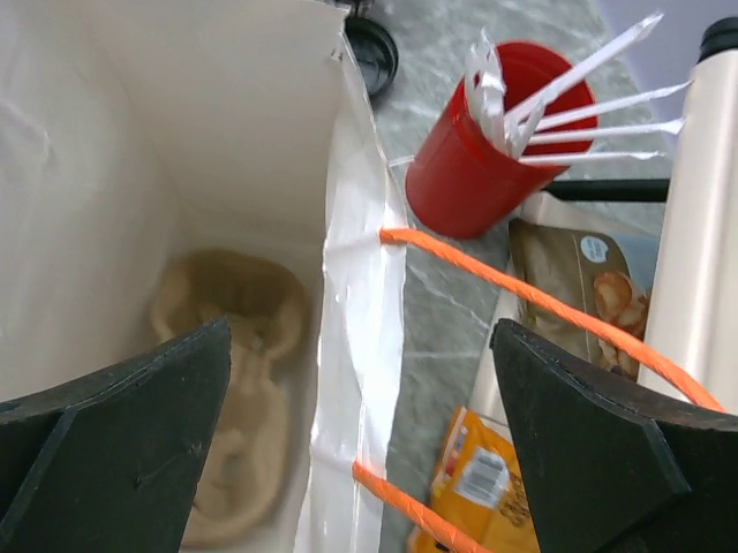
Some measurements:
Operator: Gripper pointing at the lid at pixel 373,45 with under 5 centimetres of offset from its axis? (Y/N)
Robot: N.
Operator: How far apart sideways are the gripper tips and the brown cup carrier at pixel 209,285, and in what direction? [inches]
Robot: About 5 inches left, I think.
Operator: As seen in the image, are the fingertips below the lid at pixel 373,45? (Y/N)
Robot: Y.
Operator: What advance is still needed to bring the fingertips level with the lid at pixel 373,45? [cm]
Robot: 41 centimetres along the approach axis.
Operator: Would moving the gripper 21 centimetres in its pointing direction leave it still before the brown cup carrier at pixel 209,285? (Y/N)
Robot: N.
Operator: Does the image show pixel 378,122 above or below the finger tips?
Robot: Pixel 378,122 appears above the finger tips in the image.
